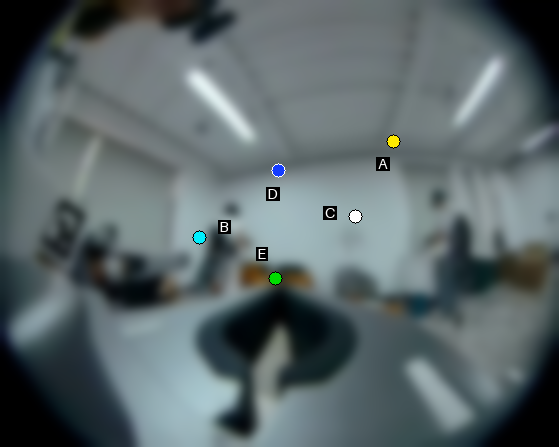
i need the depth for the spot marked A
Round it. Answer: roughly 1.6m
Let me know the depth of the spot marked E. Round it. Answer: roughly 2.1m
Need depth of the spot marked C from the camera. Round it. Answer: roughly 2.1m
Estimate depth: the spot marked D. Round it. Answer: roughly 2.7m
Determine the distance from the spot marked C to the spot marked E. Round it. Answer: roughly 1.7m
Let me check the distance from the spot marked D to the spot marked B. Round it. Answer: roughly 2.3m
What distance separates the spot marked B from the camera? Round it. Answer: roughly 2.7m
